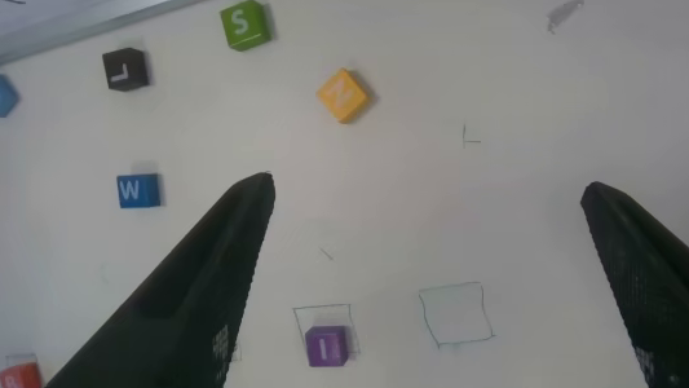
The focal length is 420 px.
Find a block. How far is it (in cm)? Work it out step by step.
Location: (127, 69)
Edges: (105, 73), (146, 66)
Size in the image = sqrt((146 - 105)^2 + (73 - 66)^2) = 42 px
True size: about 3.3 cm
Distance from the camera = focal length * true size / size in the image = 420 * 3.3 / 42 = 33.0 cm
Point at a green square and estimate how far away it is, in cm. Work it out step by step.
Location: (244, 17)
Edges: (224, 32), (265, 19)
Size in the image = sqrt((265 - 224)^2 + (32 - 19)^2) = 43 px
True size: about 3.4 cm
Distance from the camera = focal length * true size / size in the image = 420 * 3.4 / 43 = 33.2 cm
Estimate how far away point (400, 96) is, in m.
0.32
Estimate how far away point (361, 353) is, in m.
0.35
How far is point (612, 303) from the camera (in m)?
0.31
